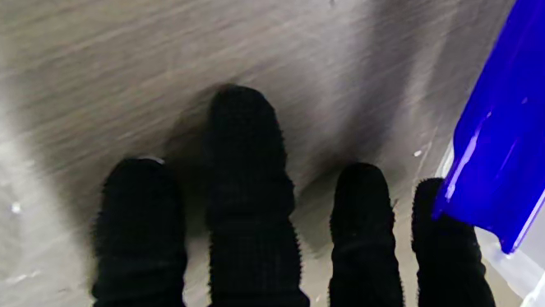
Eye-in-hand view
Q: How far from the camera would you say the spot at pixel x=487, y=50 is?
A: 14.8 centimeters
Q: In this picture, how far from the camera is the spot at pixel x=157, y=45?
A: 9.9 centimeters
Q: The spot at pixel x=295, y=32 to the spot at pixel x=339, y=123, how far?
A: 3.3 centimeters
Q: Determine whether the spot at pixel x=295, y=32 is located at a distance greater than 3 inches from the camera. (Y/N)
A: Y
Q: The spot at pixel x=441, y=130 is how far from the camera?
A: 15.9 centimeters
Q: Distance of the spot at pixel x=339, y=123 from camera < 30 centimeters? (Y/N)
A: Y
